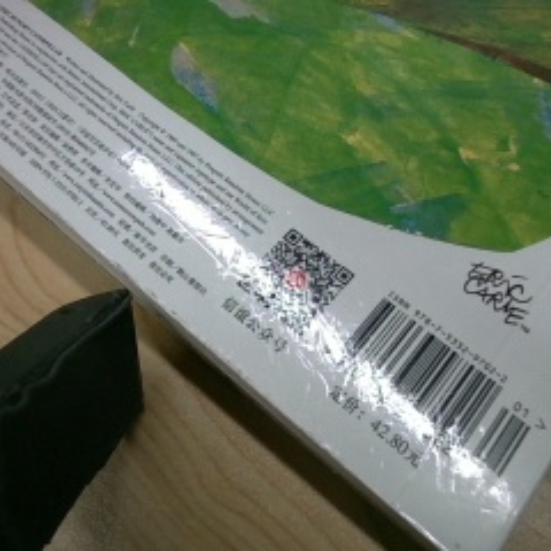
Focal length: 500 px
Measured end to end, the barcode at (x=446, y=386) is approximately 3 cm.
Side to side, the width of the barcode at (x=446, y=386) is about 1 cm.
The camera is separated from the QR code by 8 cm.
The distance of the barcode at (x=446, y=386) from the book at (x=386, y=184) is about 4 cm.
